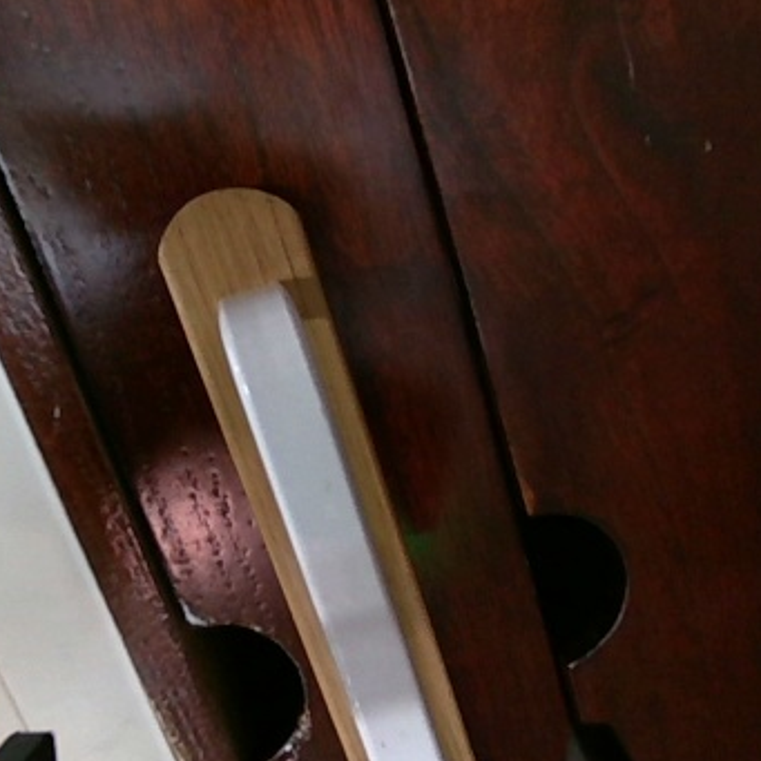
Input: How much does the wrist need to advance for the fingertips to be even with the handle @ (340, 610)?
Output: 0.6 centimeters.
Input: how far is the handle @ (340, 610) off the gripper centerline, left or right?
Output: Right 0.6 centimeters.
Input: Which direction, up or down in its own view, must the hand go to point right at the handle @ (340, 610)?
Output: Up.
